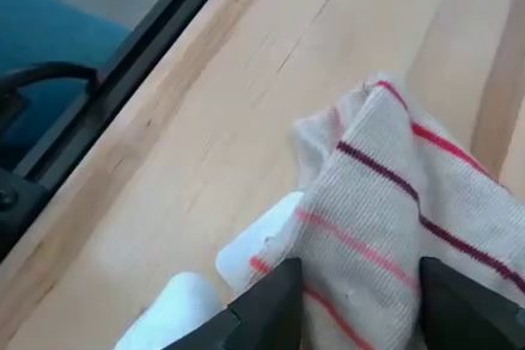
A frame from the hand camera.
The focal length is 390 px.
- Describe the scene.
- A beige knit fabric item with red, pink and dark purple stripes is bunched up between two black gripper jaws over a light wooden surface. Smooth white shapes show beside it at the lower left. Beyond the surface's edge at the upper left there is a black frame and something teal.
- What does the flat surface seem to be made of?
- Light-coloured wood
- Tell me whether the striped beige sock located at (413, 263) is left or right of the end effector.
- Right
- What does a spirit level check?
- It checks whether a surface is perfectly horizontal or vertical.
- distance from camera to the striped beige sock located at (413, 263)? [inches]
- 3.9 in
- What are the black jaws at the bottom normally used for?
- Gripping and holding objects
